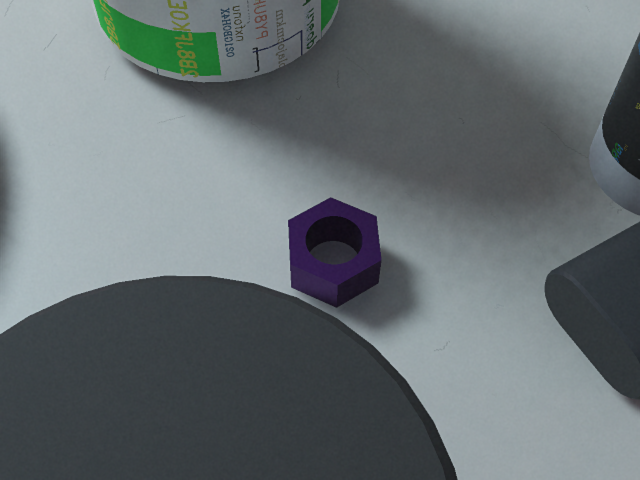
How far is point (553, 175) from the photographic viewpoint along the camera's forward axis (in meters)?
0.269

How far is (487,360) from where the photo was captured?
9.23 inches

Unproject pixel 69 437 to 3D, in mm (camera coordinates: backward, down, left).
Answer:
(-115, 27, 34)

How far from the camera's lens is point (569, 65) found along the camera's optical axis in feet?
0.965

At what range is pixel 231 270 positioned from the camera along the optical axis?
0.819 ft

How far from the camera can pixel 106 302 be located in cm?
12.6

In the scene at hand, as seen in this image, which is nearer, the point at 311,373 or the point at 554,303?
the point at 311,373

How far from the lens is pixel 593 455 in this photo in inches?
8.67

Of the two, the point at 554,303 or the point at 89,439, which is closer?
the point at 89,439

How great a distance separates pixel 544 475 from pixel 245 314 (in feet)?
0.411

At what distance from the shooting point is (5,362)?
12.1cm

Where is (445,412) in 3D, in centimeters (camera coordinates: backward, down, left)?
(-22.6, 4.6, -3.4)

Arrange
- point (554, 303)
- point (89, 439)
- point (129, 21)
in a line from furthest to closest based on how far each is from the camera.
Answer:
point (129, 21), point (554, 303), point (89, 439)

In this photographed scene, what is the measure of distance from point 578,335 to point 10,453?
0.538ft

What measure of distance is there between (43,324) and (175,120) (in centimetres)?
16.5

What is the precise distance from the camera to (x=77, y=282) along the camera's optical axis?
247 millimetres

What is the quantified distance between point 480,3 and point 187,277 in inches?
8.59

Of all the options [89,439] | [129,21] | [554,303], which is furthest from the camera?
[129,21]

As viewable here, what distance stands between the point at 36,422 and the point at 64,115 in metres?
0.184

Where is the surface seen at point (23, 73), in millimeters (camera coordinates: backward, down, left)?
(-291, -57, 102)

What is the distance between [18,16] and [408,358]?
0.190 m

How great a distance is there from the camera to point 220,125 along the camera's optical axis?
0.916ft
